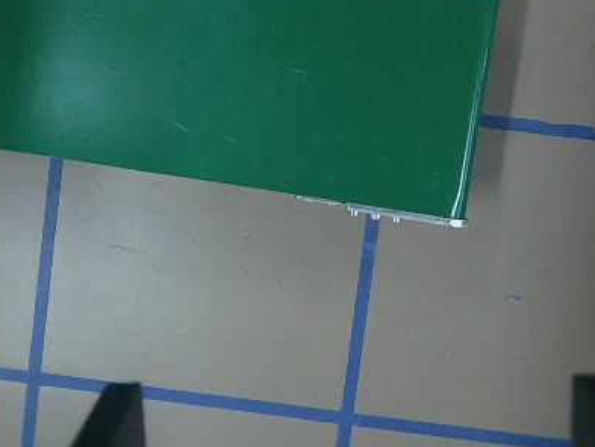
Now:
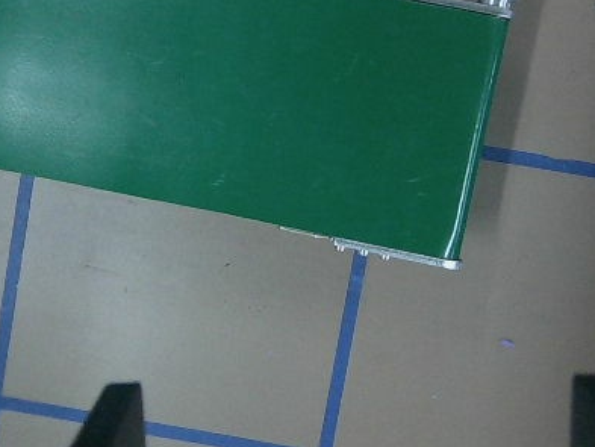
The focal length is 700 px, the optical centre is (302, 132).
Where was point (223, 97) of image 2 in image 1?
[237, 77]
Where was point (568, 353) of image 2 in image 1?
[574, 307]
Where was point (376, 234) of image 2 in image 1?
[386, 198]
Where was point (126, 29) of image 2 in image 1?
[144, 18]
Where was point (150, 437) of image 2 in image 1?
[182, 404]
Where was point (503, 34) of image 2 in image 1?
[495, 6]
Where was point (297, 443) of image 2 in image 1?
[321, 404]
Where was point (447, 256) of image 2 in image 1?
[453, 216]
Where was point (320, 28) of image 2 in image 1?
[324, 8]
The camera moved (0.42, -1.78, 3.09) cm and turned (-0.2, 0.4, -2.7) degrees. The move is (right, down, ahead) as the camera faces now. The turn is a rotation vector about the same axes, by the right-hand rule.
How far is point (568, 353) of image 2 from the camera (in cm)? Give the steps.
In image 1: (574, 307)
Lens distortion: small
With the camera's turn undone = (574, 307) rotated by (0.2, -0.4, 2.7) degrees = (560, 316)
Parallax in y = 316 - 353 = -37 px
Pixels from centre = 316 - 132 = 184 px
Depth = (focal length * move down - pixels from centre * move ahead) / parallax = (700 * (-1.78) - 184 * 3.09) / (-37) = (-1246 - 568.56) / (-37) = -1814.56 / (-37) = 49.0 cm
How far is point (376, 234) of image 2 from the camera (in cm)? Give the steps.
In image 1: (386, 198)
Lens distortion: small
With the camera's turn undone = (386, 198) rotated by (0.2, -0.4, 2.7) degrees = (378, 199)
Parallax in y = 199 - 234 = -35 px
Pixels from centre = 199 - 132 = 67 px
Depth = (focal length * move down - pixels from centre * move ahead) / parallax = (700 * (-1.78) - 67 * 3.09) / (-35) = (-1246 - 207.03) / (-35) = -1453.03 / (-35) = 41.5 cm
